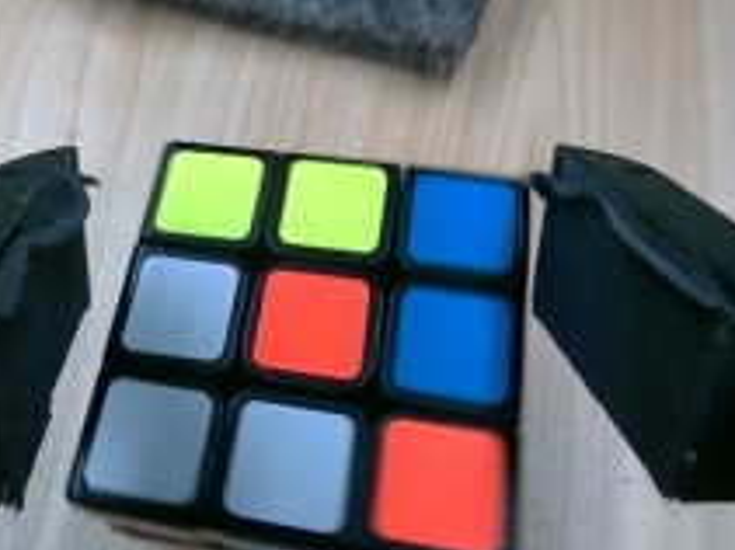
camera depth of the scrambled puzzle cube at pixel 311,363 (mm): 105
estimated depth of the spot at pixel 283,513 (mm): 97
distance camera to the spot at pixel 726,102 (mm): 190
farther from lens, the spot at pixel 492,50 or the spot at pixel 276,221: spot at pixel 492,50
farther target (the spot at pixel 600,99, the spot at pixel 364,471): spot at pixel 600,99
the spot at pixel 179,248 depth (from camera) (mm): 113
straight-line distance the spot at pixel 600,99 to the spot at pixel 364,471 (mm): 127
